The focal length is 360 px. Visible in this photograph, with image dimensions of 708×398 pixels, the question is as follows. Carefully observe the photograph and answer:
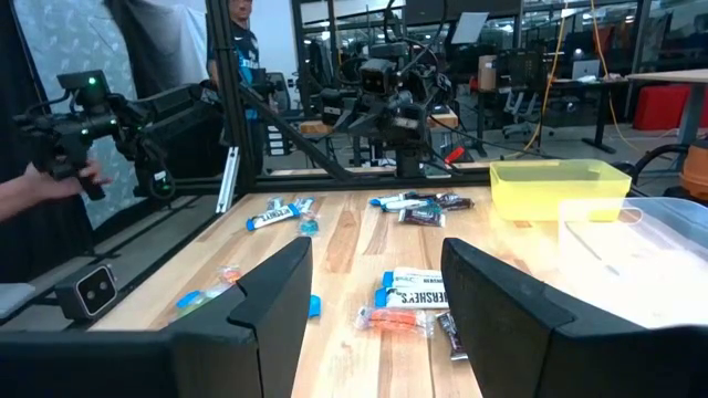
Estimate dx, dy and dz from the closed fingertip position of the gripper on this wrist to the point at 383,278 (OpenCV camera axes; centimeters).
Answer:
(2.5, 7.6, 31.5)

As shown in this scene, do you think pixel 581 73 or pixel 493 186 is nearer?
pixel 493 186

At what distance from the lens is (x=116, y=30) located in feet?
8.782

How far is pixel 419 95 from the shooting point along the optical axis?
64.8 centimetres

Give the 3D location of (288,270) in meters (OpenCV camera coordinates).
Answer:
(-0.015, 0.016, 0.081)

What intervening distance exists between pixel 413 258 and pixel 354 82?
309mm

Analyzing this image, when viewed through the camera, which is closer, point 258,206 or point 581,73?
point 258,206

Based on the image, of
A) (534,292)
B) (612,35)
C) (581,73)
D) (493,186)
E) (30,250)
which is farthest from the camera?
(612,35)

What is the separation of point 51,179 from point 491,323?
0.703m

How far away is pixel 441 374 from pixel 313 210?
42.1 cm

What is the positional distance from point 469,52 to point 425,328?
14.303ft

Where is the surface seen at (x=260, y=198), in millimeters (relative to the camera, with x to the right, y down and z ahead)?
(-196, 2, 768)

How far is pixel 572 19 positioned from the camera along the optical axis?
3.920m

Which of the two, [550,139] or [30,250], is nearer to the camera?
[30,250]

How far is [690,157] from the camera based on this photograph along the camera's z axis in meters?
2.418

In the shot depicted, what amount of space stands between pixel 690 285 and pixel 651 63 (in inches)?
187.23

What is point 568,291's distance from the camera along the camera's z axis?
0.387m

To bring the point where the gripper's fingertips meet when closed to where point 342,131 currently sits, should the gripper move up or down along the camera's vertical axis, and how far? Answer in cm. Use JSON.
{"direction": "up", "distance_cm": 12.0}

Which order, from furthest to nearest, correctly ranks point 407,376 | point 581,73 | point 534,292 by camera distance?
point 581,73 → point 407,376 → point 534,292

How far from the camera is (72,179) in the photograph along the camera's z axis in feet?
1.878

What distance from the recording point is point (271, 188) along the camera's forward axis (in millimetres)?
798

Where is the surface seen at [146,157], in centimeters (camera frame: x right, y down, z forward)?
(-45.1, -8.8, 78.5)

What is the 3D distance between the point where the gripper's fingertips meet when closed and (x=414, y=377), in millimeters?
231

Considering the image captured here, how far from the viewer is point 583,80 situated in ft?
11.779

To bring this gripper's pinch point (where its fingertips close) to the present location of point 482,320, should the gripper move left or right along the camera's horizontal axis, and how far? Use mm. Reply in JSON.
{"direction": "right", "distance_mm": 20}

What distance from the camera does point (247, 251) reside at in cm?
53.4

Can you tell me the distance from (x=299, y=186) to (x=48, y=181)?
1.404ft
